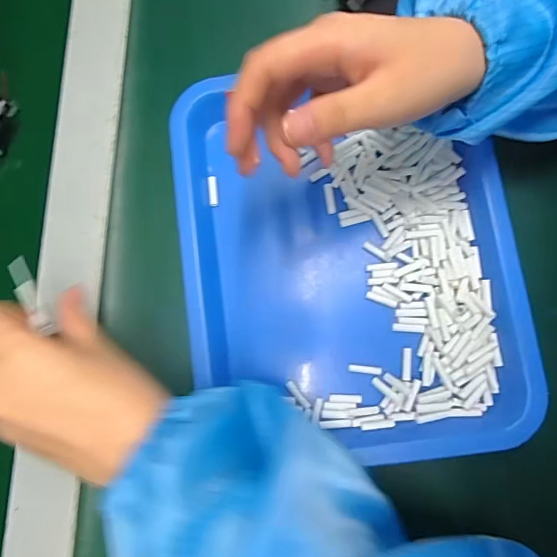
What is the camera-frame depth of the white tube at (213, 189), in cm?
31.9
